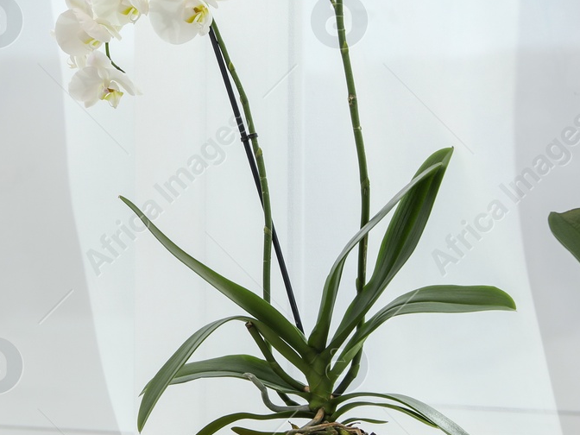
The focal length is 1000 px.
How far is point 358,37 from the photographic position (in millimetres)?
1146

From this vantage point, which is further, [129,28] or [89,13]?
[129,28]

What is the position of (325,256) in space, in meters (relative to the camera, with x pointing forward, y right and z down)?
(1.16, 0.04, 0.04)

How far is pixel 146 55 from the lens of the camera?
1.19 m

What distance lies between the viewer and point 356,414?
46.8 inches

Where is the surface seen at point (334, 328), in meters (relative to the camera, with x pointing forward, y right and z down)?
(1.18, 0.05, 0.13)

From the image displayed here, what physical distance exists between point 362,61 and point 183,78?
0.21m

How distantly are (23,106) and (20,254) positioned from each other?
0.18m

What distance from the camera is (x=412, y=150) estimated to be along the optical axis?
113cm

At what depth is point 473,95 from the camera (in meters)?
1.12

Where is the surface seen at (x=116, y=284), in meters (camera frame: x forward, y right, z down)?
(1.21, -0.21, 0.08)

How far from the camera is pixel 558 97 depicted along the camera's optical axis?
110 cm

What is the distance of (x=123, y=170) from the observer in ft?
3.96

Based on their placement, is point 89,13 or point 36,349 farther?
point 36,349

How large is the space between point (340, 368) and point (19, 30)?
1.92 feet

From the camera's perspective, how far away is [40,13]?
1.21 meters

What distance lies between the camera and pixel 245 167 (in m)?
1.18

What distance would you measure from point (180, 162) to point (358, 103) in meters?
0.22

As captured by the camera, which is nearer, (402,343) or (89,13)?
(89,13)

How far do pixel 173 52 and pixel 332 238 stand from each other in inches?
11.4

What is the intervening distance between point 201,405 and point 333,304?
298 mm
